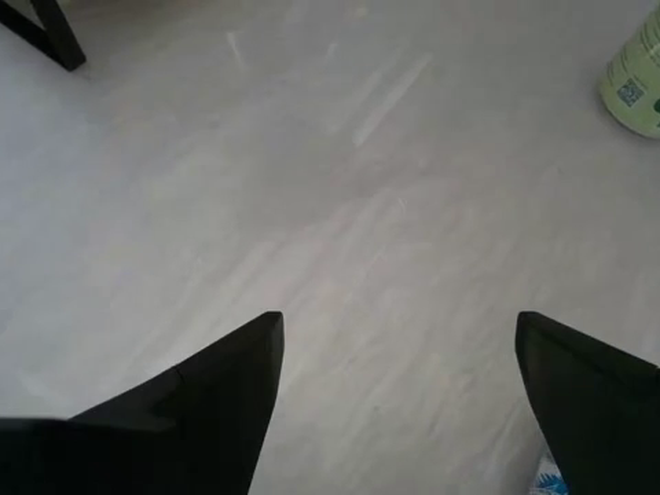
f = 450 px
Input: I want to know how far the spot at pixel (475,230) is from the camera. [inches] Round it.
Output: Roughly 9 in.
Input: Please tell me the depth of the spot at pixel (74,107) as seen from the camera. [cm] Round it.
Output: Roughly 23 cm.
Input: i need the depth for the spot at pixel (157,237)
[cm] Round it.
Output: Roughly 21 cm.
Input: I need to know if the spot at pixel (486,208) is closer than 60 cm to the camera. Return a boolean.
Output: True
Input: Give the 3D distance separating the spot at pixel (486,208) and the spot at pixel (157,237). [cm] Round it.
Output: Roughly 17 cm.
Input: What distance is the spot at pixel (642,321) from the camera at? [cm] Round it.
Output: Roughly 22 cm.
